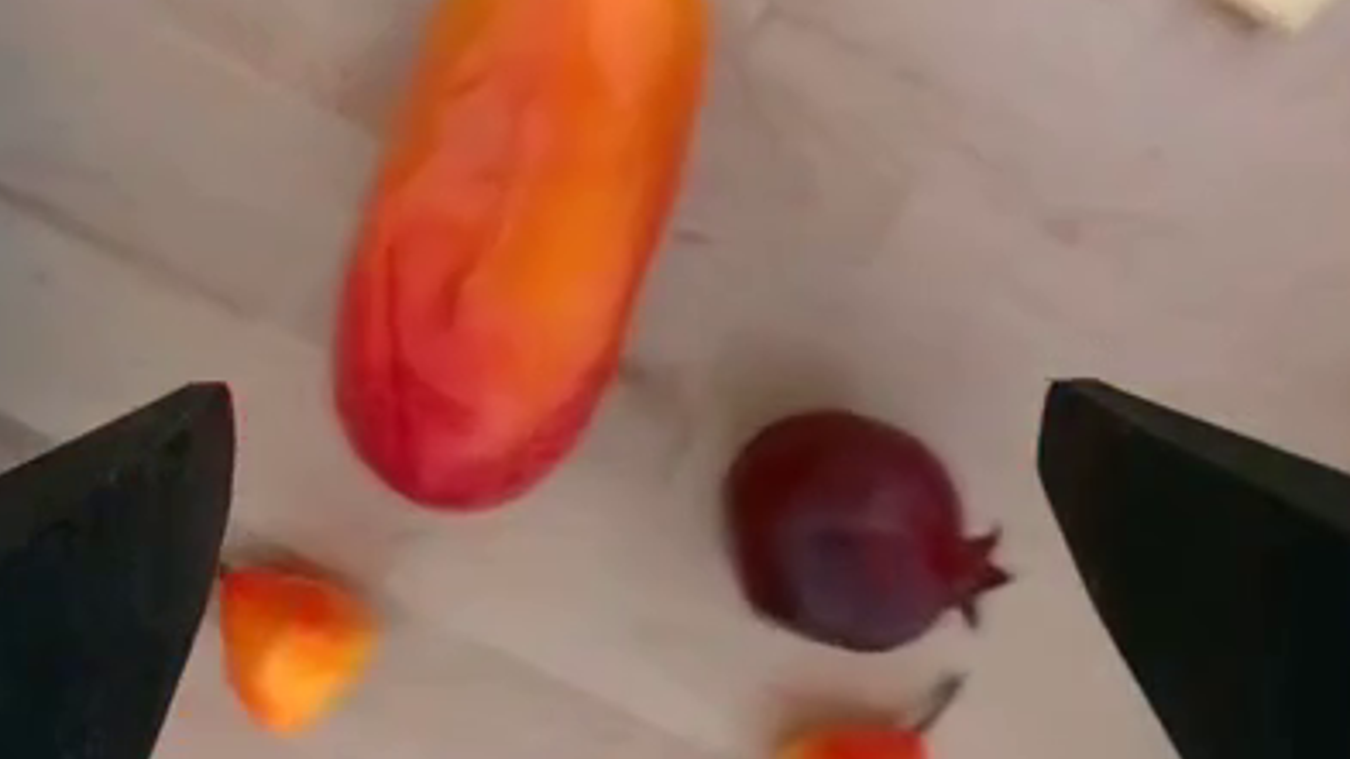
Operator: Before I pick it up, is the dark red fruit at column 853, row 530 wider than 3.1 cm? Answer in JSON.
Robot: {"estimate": true}
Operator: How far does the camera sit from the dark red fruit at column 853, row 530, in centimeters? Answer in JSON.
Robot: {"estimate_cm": 20.7}
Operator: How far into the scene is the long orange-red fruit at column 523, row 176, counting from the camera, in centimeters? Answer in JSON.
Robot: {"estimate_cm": 17.5}
